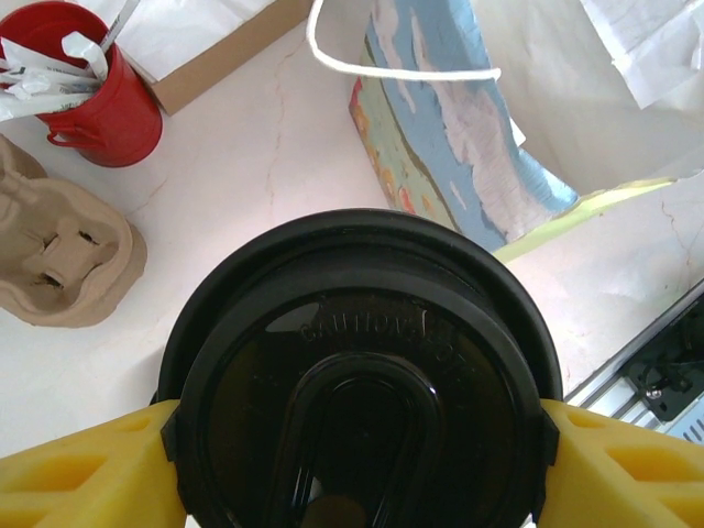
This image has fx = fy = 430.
Input: Give me the depth of the spot at (597,421).
[a] 2 centimeters
[b] 4 centimeters
[c] 1 centimeter
[d] 8 centimeters
Output: [d]
Input: Which is at less depth: the spot at (605,47) or the spot at (341,87)?
[a] the spot at (341,87)
[b] the spot at (605,47)
Output: [b]
Input: Need to know the nearer one: the spot at (584,433) or the spot at (682,45).
[a] the spot at (584,433)
[b] the spot at (682,45)
Output: [a]
Input: The spot at (319,435) closer than the spot at (108,177)?
[a] Yes
[b] No
Output: [a]
Input: Between the spot at (108,177) and the spot at (341,87), what's the distance?
[a] 17 centimeters
[b] 26 centimeters
Output: [b]
